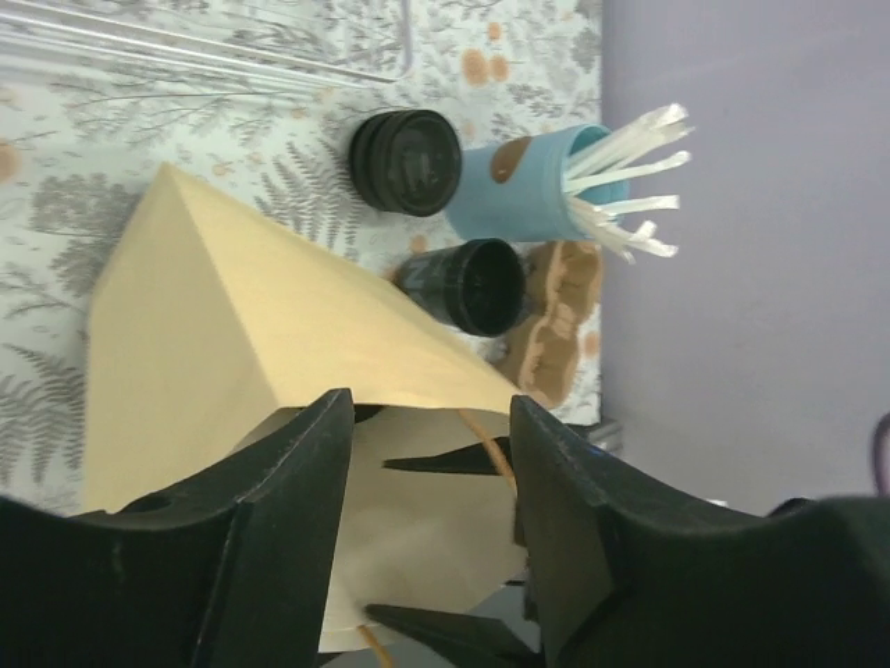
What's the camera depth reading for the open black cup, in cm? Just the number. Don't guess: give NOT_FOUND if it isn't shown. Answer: 52.2
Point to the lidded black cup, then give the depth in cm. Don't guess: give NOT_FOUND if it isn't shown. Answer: (x=405, y=160), 47.5 cm
